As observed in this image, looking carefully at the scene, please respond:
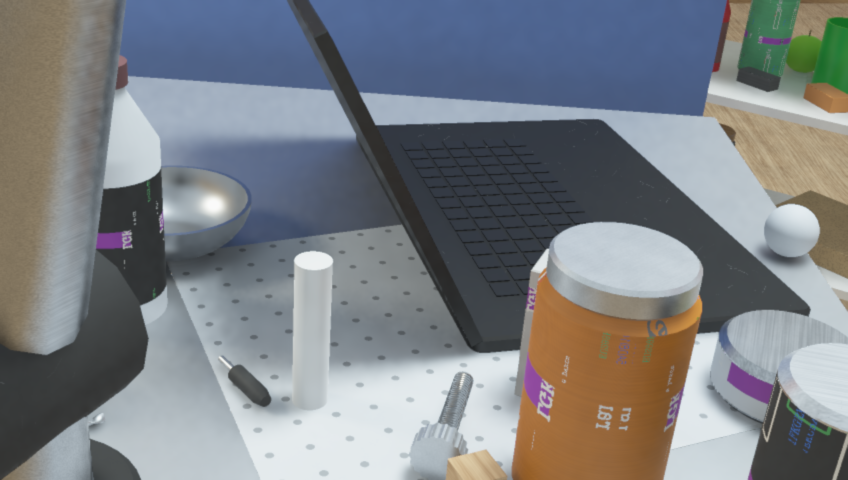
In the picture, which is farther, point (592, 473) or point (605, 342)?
point (592, 473)

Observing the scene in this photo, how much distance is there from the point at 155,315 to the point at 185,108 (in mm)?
374

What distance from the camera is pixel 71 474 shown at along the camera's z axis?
43.3cm

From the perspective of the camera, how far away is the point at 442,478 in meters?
0.535

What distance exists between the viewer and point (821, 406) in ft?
1.346

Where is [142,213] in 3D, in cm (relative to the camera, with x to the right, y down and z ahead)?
(-16.6, -1.6, 61.5)

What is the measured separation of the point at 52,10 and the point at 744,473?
424 millimetres

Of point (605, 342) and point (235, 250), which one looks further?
point (235, 250)

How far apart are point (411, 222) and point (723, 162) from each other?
0.469 meters

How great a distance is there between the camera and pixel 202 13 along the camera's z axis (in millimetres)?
1098

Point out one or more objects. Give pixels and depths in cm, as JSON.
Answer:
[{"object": "cylinder", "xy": [311, 329], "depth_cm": 55.8}, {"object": "laptop", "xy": [525, 202], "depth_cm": 81.7}]

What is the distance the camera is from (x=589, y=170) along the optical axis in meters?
0.886

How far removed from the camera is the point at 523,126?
0.968 metres

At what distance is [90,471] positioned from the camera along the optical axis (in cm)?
45.4

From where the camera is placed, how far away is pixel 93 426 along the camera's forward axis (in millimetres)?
557

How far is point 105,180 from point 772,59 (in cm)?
128.2

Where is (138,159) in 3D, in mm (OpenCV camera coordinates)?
(-164, -46, 598)

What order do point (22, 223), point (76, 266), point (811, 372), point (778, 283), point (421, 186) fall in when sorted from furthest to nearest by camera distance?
1. point (421, 186)
2. point (778, 283)
3. point (811, 372)
4. point (76, 266)
5. point (22, 223)
